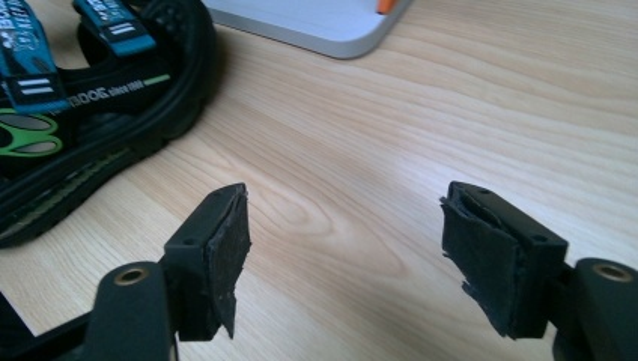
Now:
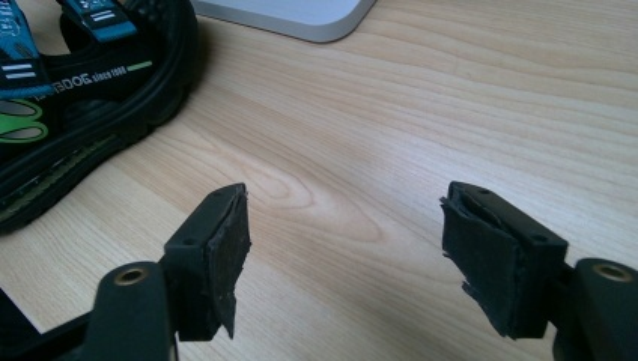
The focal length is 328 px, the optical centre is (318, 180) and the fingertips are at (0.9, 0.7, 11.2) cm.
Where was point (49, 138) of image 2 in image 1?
[63, 152]
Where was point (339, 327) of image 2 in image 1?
out of view
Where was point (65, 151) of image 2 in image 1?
[78, 164]
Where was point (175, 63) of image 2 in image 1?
[192, 77]
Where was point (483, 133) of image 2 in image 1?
[511, 164]
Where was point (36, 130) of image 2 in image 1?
[51, 143]
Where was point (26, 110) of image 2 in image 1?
[41, 125]
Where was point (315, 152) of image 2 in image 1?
[334, 176]
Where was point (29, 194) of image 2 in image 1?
[40, 208]
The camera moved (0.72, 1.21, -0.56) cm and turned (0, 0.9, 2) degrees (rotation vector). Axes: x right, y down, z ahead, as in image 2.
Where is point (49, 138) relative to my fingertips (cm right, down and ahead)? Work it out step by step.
Match in image 1: (63, 152)
Lens distortion: small
Corrected for the turn = (63, 152) rotated by (0, -0.9, -2) degrees = (54, 161)
Shift in y = 161 - 138 = 23 px
Pixels from centre = 161 - 180 = -19 px
Depth = (focal length * move down - pixels from centre * move ahead) / shift = (328 * 1.21 - (-19) * (-0.56)) / 23 = (396.88 - 10.64) / 23 = 386.24 / 23 = 16.8 cm
Right of the camera = (x - centre x) * depth / focal length = (49 - 318) * 16.8 / 328 = -13.8 cm
Down from the camera = (y - centre y) * depth / focal length = (138 - 180) * 16.8 / 328 = -2.2 cm
Offset = (right, down, depth) - fingertips = (-13.8, -2.2, 16.8) - (0.9, 0.7, 11.2) = (-14.7, -2.9, 5.6) cm
Between the fingers? no
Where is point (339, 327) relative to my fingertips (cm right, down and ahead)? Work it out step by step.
Match in image 1: out of view, so can't triangulate
Depth ≈ 13.1 cm
Right of the camera = (x - centre x) * depth / focal length = (339 - 318) * 13.1 / 328 = 0.8 cm
Down from the camera = (y - centre y) * depth / focal length = (327 - 180) * 13.1 / 328 = 5.9 cm
Offset = (right, down, depth) - fingertips = (0.8, 5.9, 13.1) - (0.9, 0.7, 11.2) = (-0.1, 5.2, 1.9) cm
Between the fingers? no
